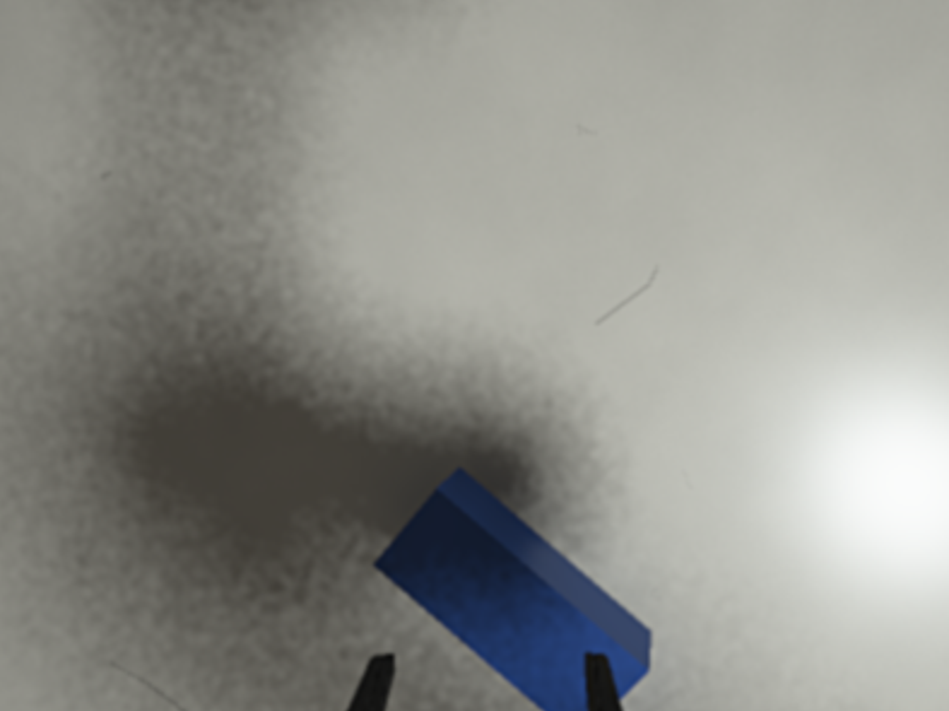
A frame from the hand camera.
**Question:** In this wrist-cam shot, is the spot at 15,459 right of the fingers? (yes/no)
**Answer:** no

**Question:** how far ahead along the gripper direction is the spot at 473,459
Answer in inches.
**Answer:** 2.8

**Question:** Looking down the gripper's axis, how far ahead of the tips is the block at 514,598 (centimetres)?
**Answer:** 4.1

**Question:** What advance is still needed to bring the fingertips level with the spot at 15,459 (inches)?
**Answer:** 3.6

